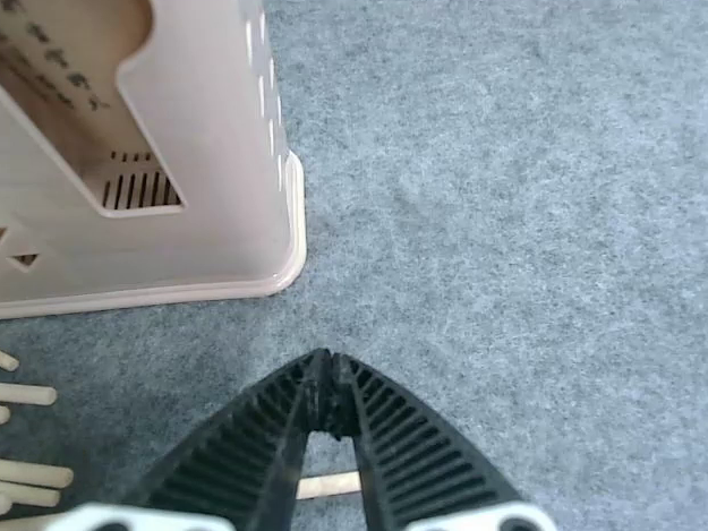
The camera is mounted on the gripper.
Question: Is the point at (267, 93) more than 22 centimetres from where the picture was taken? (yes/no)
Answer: No

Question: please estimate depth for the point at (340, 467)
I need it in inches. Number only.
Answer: 6.3

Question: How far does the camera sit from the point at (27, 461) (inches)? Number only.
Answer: 6.5

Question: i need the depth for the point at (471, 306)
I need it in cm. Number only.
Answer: 18.6

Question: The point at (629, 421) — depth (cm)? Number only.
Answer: 16.5

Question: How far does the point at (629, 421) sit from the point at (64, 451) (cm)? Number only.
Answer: 18.2

